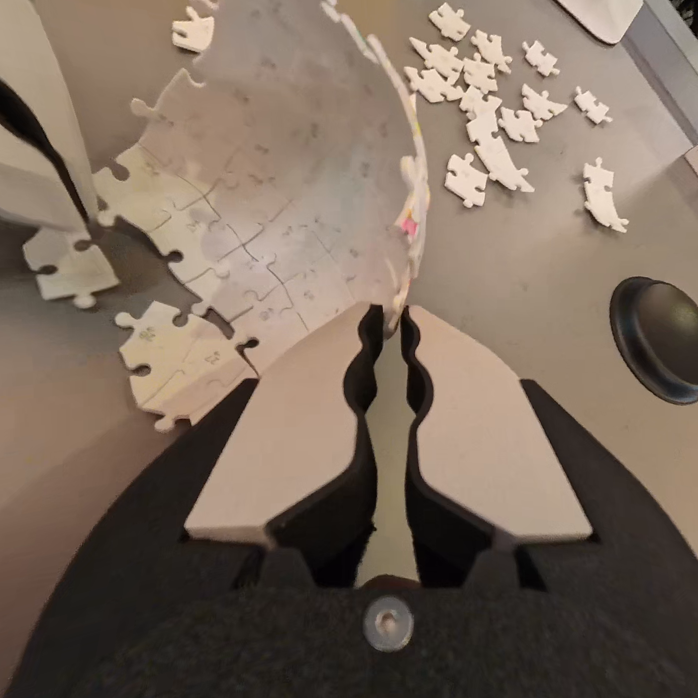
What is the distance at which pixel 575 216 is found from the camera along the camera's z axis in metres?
0.266

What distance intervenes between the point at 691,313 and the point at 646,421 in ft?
0.291

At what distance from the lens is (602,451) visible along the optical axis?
7.2 cm

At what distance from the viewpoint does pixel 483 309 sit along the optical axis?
8.53 inches

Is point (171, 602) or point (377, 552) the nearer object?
point (171, 602)

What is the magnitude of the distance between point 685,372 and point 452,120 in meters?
0.219

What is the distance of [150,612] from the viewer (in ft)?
0.188

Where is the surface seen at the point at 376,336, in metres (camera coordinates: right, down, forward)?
(0.009, -0.004, 0.120)

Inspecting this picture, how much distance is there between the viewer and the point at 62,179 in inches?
5.03

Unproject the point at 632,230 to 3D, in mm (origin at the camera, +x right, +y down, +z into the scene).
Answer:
(215, -90, 280)

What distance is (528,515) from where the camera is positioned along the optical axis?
63 millimetres

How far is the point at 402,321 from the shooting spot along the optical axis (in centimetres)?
11.8

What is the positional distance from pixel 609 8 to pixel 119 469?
1.893ft

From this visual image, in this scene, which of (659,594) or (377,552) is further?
(377,552)

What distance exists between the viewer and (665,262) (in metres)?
0.280

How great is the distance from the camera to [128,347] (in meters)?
0.159

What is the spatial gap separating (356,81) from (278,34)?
0.030 metres

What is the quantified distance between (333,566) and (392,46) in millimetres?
307

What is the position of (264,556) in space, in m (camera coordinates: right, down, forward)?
(-0.012, 0.031, 0.063)

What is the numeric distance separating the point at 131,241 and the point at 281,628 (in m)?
0.167
